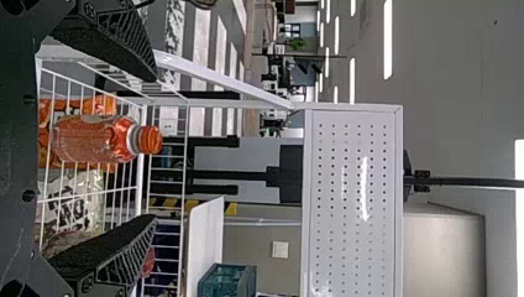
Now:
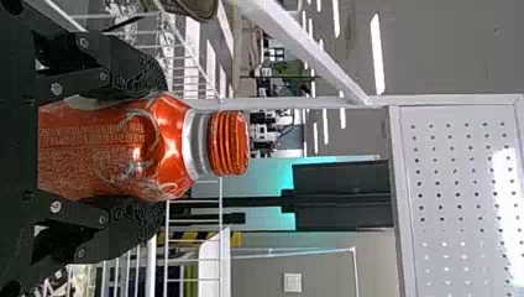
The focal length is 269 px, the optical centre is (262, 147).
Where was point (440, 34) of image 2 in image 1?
[447, 21]
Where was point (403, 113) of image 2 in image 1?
[315, 115]
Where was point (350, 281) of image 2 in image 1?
hidden
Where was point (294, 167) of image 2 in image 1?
[282, 147]
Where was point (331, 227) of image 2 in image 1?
hidden
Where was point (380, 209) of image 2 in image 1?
hidden
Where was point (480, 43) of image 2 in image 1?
[481, 34]
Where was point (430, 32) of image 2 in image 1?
[438, 19]
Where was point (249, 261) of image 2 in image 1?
[241, 228]
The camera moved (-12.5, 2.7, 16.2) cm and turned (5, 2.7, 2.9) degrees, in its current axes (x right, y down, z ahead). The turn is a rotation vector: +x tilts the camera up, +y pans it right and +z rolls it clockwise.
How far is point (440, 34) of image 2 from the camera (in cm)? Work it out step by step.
Match in image 1: (447, 21)
Lens distortion: small
Corrected for the turn = (447, 21) rotated by (-5, -2.7, -2.9) degrees = (417, 44)
Disparity in x = 417 - 440 = -23 px
Pixels from centre = 417 - 262 = 155 px
Depth = (focal length * move right - pixels from centre * move ahead) / disparity = (269 * (-12.5) - 155 * 16.2) / (-23) = (-3362.5 - 2511) / (-23) = -5873.5 / (-23) = 255.4 cm
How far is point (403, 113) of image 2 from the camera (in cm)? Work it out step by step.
Match in image 1: (315, 115)
Lens distortion: small
Corrected for the turn = (315, 115) rotated by (-5, -2.7, -2.9) degrees = (301, 136)
Disparity in x = 301 - 403 = -102 px
Pixels from centre = 301 - 262 = 39 px
Depth = (focal length * move right - pixels from centre * move ahead) / disparity = (269 * (-12.5) - 39 * 16.2) / (-102) = (-3362.5 - 631.8) / (-102) = -3994.3 / (-102) = 39.2 cm
